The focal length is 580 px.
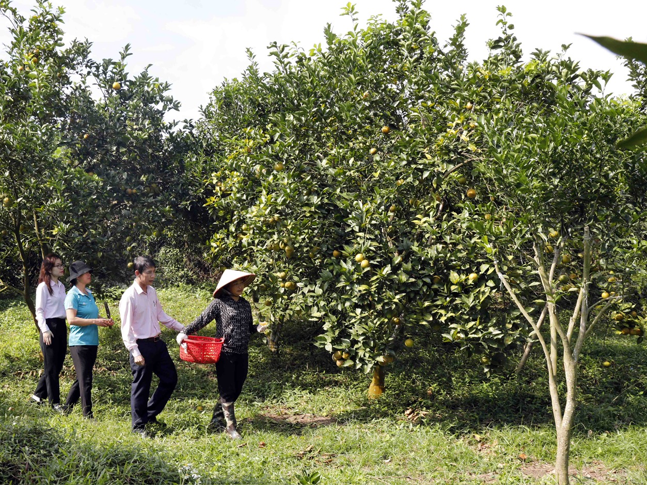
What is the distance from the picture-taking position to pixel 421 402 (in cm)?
601

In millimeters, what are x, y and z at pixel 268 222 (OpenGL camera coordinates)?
(-551, 200, -5870)

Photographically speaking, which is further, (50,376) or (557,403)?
(50,376)

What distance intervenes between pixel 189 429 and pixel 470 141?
3.60 metres

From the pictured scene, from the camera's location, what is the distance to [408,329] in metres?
7.47

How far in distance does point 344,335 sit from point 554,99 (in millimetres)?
3041

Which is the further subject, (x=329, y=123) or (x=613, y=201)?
(x=329, y=123)

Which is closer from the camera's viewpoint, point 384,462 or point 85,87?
point 384,462

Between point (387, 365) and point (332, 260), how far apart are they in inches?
76.0

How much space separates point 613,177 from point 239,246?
4.32m

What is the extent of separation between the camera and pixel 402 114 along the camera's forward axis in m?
6.37

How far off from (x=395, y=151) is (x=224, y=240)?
243cm

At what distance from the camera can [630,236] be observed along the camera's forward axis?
4.57 meters

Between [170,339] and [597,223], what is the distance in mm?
6086

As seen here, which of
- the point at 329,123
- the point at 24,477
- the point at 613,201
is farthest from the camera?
the point at 329,123

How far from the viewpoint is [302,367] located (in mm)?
7224

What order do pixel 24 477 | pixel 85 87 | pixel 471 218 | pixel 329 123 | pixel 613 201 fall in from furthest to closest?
pixel 85 87
pixel 329 123
pixel 471 218
pixel 613 201
pixel 24 477

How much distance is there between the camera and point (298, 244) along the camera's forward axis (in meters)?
5.85

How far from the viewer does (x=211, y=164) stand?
7.51 meters

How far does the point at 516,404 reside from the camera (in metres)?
5.96

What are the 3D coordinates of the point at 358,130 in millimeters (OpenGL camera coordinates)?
(368, 1195, -6197)

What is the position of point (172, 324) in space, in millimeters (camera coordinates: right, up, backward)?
(-1408, -764, -5448)

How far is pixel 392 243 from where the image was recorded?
18.6 ft
